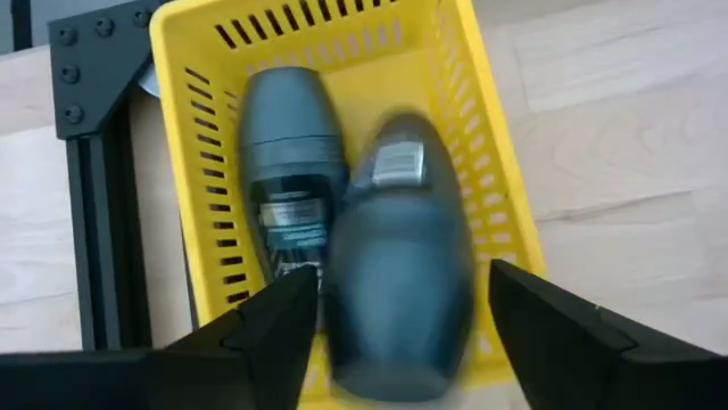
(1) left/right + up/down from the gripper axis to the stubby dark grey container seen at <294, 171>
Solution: left by 3.9 centimetres / up by 2.0 centimetres
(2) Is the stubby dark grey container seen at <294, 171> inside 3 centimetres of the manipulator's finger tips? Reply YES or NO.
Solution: NO
